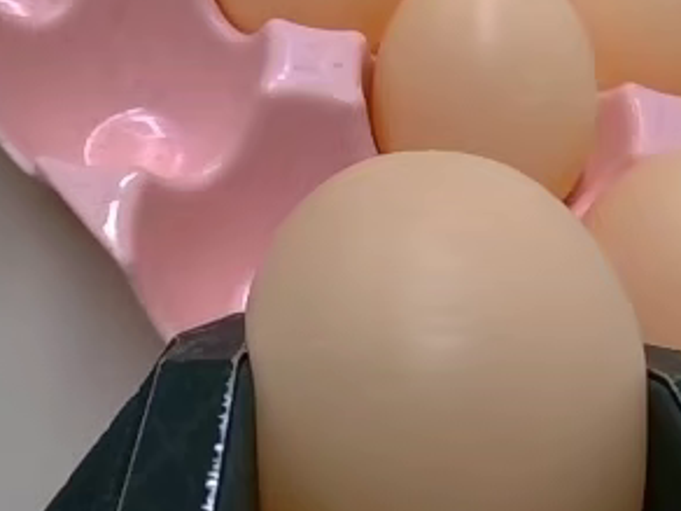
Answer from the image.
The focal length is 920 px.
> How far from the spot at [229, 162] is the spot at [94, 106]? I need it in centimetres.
That's roughly 3.7 cm.
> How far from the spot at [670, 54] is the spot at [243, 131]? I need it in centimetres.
That's roughly 8.4 cm.
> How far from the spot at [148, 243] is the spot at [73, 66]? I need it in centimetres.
That's roughly 4.8 cm.
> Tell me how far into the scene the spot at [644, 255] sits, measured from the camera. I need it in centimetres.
13.7 cm.
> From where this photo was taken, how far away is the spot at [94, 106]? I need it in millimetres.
I'd estimate 172 mm.
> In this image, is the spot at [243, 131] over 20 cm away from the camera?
No
